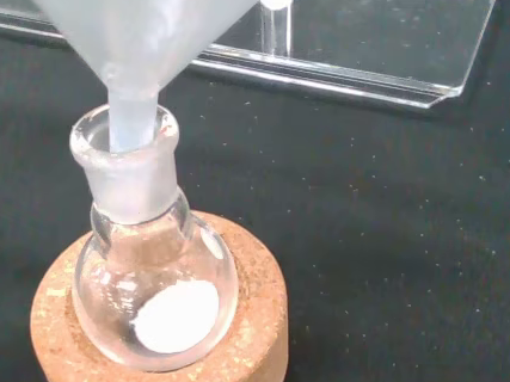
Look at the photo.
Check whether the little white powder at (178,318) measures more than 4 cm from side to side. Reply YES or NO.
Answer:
NO.
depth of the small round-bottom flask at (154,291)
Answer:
Roughly 19.2 cm.
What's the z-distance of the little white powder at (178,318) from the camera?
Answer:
Roughly 19.4 cm.
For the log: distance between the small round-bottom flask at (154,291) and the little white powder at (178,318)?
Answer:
Roughly 1.0 cm.
